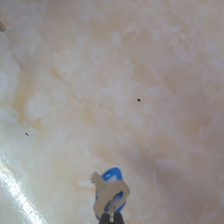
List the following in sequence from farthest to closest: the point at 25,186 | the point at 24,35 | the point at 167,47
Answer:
the point at 167,47, the point at 24,35, the point at 25,186

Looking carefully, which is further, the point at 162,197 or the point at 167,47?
the point at 167,47

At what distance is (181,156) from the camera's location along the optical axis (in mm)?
217

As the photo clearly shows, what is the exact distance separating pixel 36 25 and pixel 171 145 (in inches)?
8.34

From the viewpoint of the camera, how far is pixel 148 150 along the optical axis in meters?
0.212

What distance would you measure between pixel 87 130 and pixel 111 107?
38mm

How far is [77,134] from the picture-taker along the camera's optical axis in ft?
0.665

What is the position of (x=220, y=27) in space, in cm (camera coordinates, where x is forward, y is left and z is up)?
(24.9, -14.8, 10.7)

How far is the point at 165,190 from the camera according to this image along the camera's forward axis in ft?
0.684

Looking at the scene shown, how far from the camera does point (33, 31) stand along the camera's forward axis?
212mm

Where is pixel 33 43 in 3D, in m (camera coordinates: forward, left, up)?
(0.210, 0.092, 0.075)

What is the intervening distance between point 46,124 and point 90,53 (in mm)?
95

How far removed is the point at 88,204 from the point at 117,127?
88mm

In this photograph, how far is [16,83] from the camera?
0.201 meters

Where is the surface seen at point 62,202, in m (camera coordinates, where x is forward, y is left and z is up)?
(0.190, 0.055, -0.095)

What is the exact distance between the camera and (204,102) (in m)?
0.231

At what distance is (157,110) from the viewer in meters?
0.220

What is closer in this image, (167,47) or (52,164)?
(52,164)

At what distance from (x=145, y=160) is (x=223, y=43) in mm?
185

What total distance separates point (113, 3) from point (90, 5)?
0.029 meters

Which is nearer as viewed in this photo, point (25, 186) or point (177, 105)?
point (25, 186)

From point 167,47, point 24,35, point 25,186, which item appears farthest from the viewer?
point 167,47

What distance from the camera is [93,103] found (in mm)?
210
